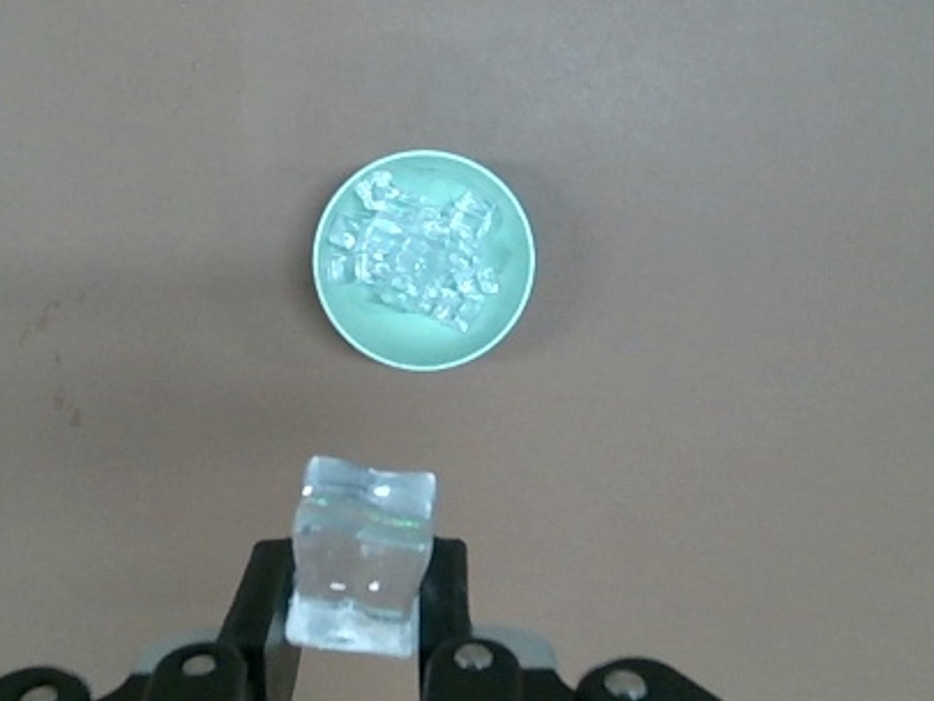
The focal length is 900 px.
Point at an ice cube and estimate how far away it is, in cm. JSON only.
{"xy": [367, 524], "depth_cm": 14.5}
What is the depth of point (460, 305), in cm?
57.6
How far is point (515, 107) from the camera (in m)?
0.583
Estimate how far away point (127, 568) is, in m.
0.620
